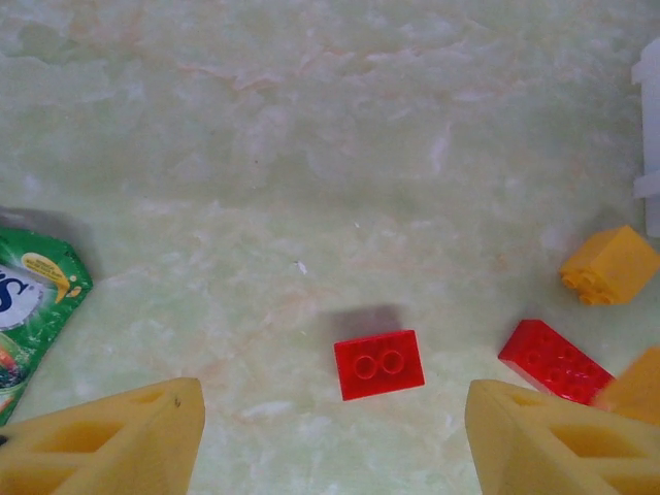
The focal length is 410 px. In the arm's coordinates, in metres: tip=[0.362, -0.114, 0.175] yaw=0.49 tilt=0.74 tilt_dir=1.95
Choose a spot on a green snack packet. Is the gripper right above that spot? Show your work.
Green snack packet: at (30, 299)
Spot straight below the gripper: (308, 352)
Error right in the picture: about -0.157 m
Error up in the picture: about 0.026 m
Picture right, in the arm's axes = (cos(yaw), sin(yaw)) = (cos(0.49), sin(0.49)) = (0.882, 0.471)
Picture up, in the arm's axes = (-sin(yaw), cos(yaw)) = (-0.471, 0.882)
Move = error right * picture right + error up * picture up = -0.157 * (0.882, 0.471) + 0.026 * (-0.471, 0.882) = (-0.151, -0.051) m
New position = tip + move = (0.362, -0.114) + (-0.151, -0.051) = (0.211, -0.165) m
Distance to move = sqrt((-0.151)^2 + (-0.051)^2) = 0.159 m
Lined up (within 0.02 m)? 0.159 >= 0.02, so no
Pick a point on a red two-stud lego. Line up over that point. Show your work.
Red two-stud lego: at (378, 363)
Spot straight below the gripper: (308, 352)
Error right in the picture: about 0.039 m
Error up in the picture: about -0.005 m
Picture right, in the arm's axes = (cos(yaw), sin(yaw)) = (cos(0.49), sin(0.49)) = (0.882, 0.471)
Picture up, in the arm's axes = (-sin(yaw), cos(yaw)) = (-0.471, 0.882)
Move = error right * picture right + error up * picture up = 0.039 * (0.882, 0.471) + (-0.005) * (-0.471, 0.882) = (0.037, 0.014) m
New position = tip + move = (0.362, -0.114) + (0.037, 0.014) = (0.399, -0.100) m
Distance to move = sqrt(0.037^2 + 0.014^2) = 0.040 m
Lined up already (within 0.02 m)? 0.040 >= 0.02, so no
